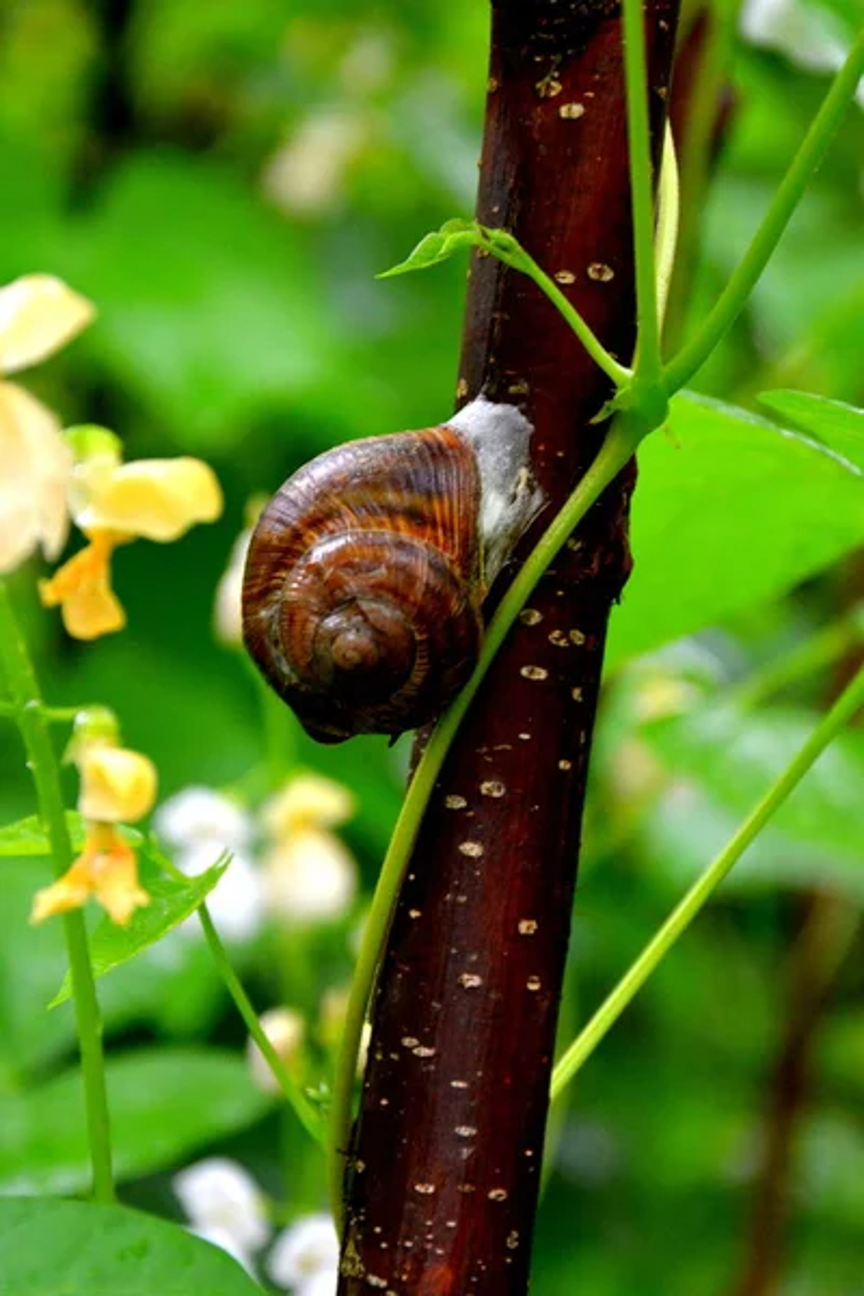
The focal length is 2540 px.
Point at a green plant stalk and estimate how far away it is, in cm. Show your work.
Location: (426, 780)
Endpoints: (335, 1215), (621, 417)
Apparent size = sqrt((621 - 335)^2 + (1215 - 417)^2) = 848 px
Physical size: about 9.6 cm
Depth = focal length * physical size / apparent size = 2540 * 9.6 / 848 = 28.8 cm
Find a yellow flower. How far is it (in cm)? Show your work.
Location: (122, 521)
Endpoints: (63, 623), (160, 461)
Apparent size = sqrt((160 - 63)^2 + (623 - 461)^2) = 189 px
Physical size: about 2.2 cm
Depth = focal length * physical size / apparent size = 2540 * 2.2 / 189 = 29.6 cm
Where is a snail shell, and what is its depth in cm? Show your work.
Location: (385, 571)
Endpoints: (294, 709), (497, 407)
Apparent size = sqrt((497 - 294)^2 + (709 - 407)^2) = 364 px
Physical size: about 4.2 cm
Depth = focal length * physical size / apparent size = 2540 * 4.2 / 364 = 29.3 cm
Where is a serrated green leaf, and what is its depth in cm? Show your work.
Location: (147, 919)
Endpoints: (48, 1005), (230, 860)
Apparent size = sqrt((230 - 48)^2 + (1005 - 860)^2) = 233 px
Physical size: about 2.7 cm
Depth = focal length * physical size / apparent size = 2540 * 2.7 / 233 = 29.4 cm
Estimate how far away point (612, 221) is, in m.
0.289
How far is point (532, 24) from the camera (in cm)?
29.0
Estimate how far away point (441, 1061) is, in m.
0.290
